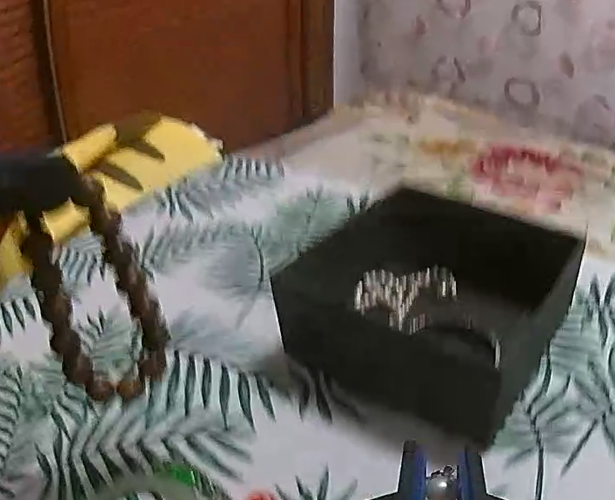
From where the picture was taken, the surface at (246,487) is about 9in away.
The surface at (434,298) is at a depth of 13in.
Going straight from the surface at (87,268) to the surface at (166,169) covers 16in.
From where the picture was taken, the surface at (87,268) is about 16in away.
